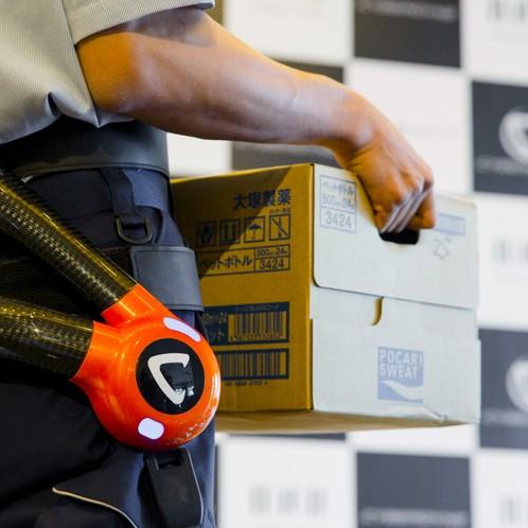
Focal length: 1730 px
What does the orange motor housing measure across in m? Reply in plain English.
Width-wise, the orange motor housing comes in at 0.13 m.
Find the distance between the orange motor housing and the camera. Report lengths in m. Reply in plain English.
The z-distance from the camera to the orange motor housing is 1.71 m.
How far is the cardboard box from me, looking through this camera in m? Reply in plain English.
From where the picture was taken, the cardboard box is about 2.04 m away.
